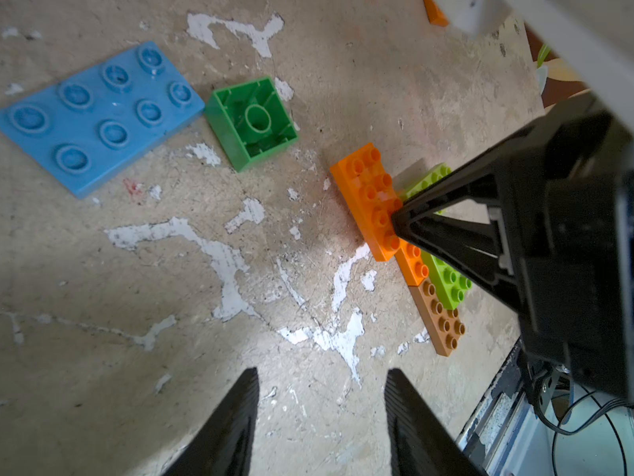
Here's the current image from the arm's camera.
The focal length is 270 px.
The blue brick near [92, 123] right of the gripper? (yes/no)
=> No.
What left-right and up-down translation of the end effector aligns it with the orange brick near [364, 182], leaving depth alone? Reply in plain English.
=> The offset is 0.9 inches right and 1.6 inches up.
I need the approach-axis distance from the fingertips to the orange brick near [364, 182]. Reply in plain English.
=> Something like 3.8 inches.
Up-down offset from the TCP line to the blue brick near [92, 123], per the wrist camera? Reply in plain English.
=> Just 3.1 inches up.
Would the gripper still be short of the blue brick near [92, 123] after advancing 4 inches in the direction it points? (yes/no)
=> No.
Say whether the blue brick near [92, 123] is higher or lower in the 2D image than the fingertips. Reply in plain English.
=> The blue brick near [92, 123] is higher in the 2D image.
